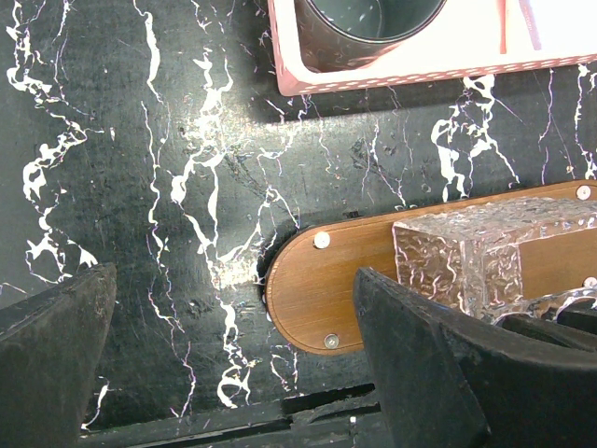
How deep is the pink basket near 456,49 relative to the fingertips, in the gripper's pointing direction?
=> approximately 23.0 centimetres
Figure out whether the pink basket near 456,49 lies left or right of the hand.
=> right
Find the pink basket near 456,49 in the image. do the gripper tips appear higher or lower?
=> lower
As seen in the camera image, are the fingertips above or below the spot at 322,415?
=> above
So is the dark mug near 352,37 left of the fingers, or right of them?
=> right
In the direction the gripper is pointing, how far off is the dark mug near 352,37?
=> approximately 13.9 centimetres
